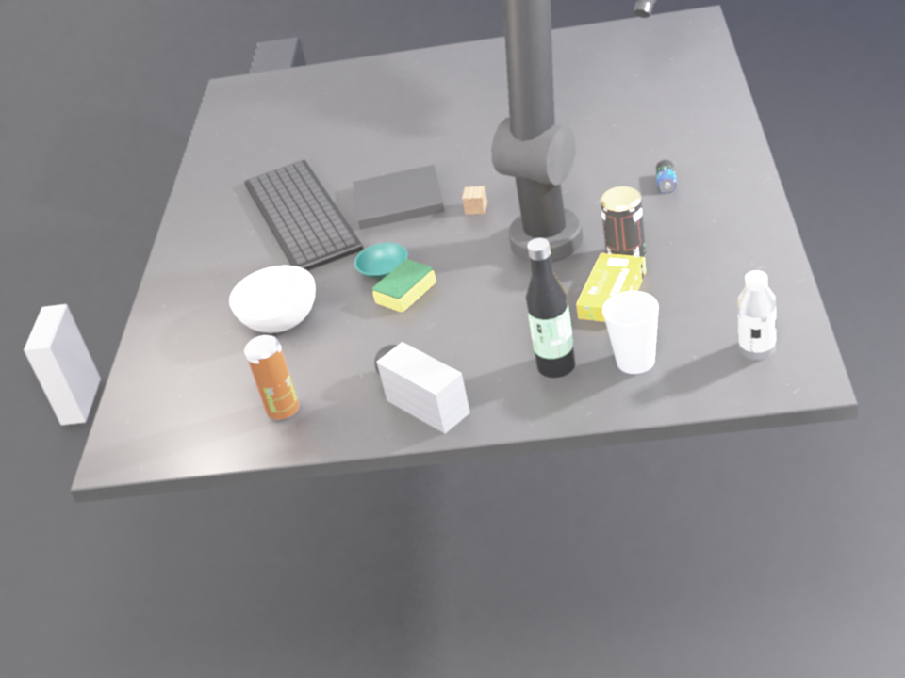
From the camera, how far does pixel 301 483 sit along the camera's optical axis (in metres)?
3.09

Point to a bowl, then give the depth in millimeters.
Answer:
[380,259], 2245 millimeters

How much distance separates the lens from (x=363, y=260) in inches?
88.00

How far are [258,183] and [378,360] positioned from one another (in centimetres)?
68.7

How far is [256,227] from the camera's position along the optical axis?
240.3cm

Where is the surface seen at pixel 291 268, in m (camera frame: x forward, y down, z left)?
(2.175, -0.121, 0.277)

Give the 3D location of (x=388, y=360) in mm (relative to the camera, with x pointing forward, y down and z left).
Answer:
(1906, 32, 96)

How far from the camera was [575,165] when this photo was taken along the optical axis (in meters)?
2.39

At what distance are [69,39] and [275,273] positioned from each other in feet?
12.12

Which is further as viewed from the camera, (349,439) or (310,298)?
(310,298)

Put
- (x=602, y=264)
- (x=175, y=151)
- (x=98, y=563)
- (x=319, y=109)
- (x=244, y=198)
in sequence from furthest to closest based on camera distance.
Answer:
(x=175, y=151), (x=98, y=563), (x=319, y=109), (x=244, y=198), (x=602, y=264)

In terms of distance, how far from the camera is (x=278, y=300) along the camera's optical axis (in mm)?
2193

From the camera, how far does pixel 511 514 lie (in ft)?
9.51

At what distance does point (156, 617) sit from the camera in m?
2.84

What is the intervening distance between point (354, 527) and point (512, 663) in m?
0.55

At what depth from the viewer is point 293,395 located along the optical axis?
6.405 feet

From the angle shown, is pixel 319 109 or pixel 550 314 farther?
pixel 319 109

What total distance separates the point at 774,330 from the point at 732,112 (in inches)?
28.04
